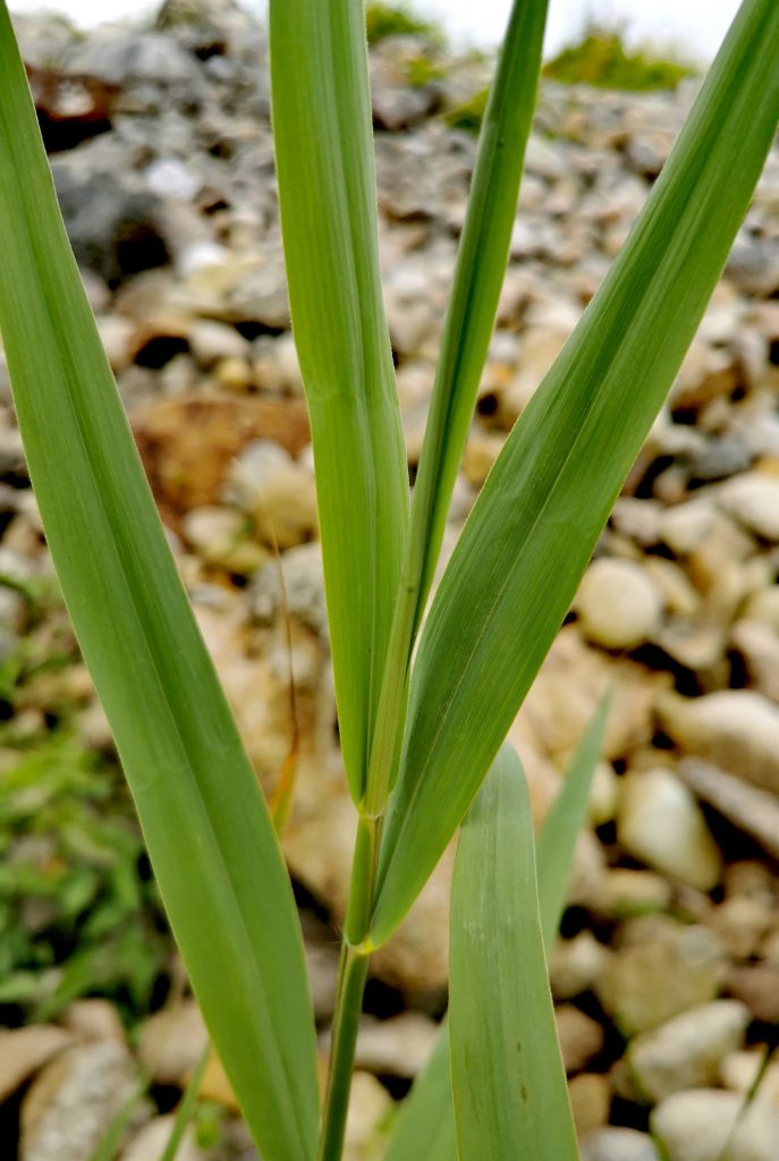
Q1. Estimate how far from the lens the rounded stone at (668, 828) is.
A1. Approx. 55.5 centimeters

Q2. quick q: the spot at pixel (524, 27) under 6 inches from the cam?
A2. No

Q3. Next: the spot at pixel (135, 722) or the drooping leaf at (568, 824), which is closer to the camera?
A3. The spot at pixel (135, 722)

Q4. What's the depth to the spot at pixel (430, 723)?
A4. Approx. 36.0 centimeters

